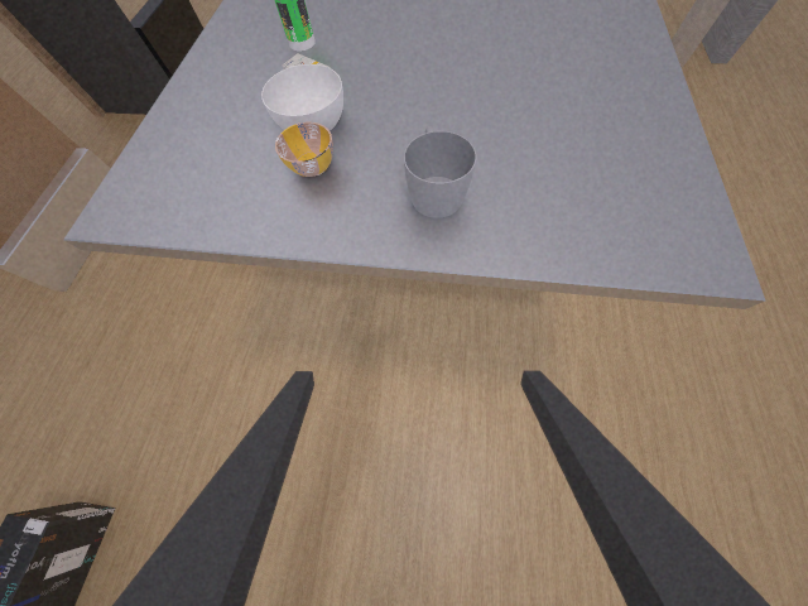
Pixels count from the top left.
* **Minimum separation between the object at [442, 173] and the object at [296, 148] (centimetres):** 12.0 cm
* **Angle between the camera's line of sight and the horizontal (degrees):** 66 degrees
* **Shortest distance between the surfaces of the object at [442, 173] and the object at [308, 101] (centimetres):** 15.5 cm
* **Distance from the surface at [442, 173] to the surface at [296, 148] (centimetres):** 23.3 cm
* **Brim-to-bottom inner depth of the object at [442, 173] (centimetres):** 6.9 cm
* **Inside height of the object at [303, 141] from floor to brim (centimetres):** 3.9 cm
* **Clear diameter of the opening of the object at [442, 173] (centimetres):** 8.7 cm
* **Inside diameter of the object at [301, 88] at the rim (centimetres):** 12.4 cm
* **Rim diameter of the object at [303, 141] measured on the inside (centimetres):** 7.8 cm
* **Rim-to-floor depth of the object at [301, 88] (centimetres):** 4.6 cm
